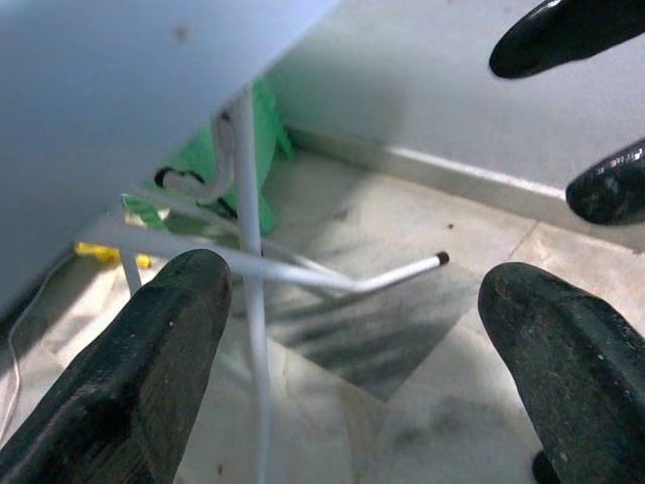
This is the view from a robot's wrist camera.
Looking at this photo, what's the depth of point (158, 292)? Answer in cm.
7.4 cm
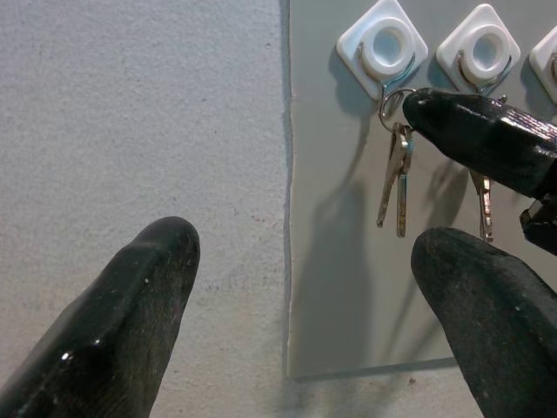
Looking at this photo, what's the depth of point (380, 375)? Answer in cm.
24.3 cm
